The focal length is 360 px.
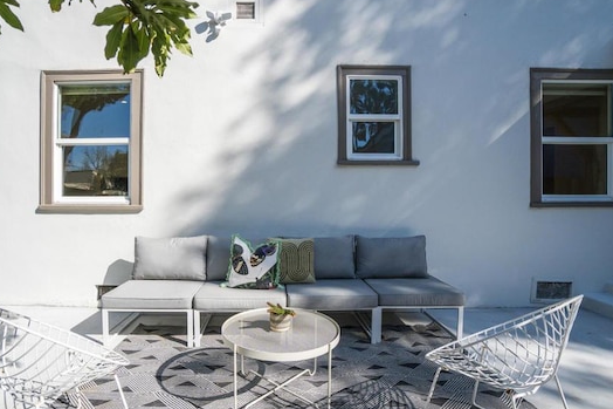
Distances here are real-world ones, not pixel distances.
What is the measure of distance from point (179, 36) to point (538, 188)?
4.44 metres

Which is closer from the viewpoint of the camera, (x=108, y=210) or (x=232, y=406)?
(x=232, y=406)

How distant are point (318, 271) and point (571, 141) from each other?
354 cm

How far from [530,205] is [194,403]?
13.9 feet

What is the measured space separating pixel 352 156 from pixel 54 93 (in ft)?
12.1

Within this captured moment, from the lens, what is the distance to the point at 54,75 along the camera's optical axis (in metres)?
4.18

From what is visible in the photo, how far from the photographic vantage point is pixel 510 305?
14.8 feet

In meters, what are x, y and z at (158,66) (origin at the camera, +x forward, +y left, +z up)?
(1.81, 0.76, 0.71)

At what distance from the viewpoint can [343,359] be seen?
9.76 feet

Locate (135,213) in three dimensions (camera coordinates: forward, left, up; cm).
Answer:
(422, 206, -11)

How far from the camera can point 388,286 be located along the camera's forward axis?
3554 mm

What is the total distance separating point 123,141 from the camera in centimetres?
426

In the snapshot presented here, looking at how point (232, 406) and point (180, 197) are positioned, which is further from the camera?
point (180, 197)

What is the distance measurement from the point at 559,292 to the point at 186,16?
5039mm

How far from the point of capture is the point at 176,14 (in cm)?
160

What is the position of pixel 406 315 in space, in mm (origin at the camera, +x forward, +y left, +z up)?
(4073, -1091, -1227)

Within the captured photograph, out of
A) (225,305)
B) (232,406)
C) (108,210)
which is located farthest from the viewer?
(108,210)

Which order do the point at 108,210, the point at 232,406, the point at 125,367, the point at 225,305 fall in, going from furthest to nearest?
the point at 108,210
the point at 225,305
the point at 125,367
the point at 232,406

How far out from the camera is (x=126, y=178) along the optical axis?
4318 millimetres

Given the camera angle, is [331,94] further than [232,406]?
Yes

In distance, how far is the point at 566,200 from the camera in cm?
458

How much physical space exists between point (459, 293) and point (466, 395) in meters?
1.11

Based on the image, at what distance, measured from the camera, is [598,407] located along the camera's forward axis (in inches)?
95.0
